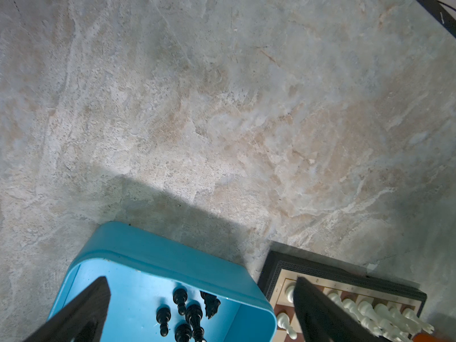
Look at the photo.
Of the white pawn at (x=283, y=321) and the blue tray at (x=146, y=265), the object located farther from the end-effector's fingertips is the white pawn.
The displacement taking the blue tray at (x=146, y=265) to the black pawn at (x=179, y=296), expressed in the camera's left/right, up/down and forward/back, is 0.018 m right, 0.057 m down and 0.061 m forward.
